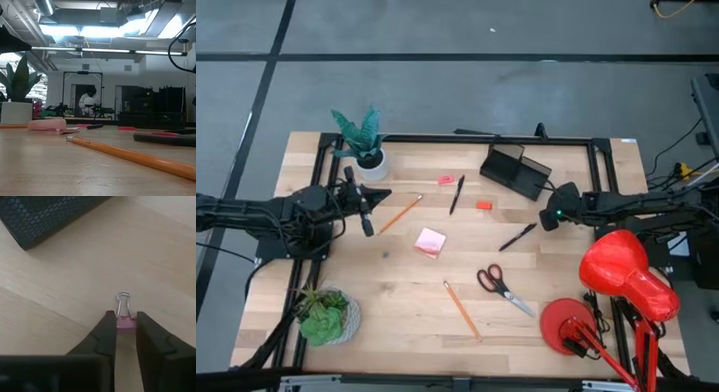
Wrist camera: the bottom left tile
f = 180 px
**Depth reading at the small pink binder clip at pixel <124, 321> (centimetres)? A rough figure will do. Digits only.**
11

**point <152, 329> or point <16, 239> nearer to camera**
point <152, 329>

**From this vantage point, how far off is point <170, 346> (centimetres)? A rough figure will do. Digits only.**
6

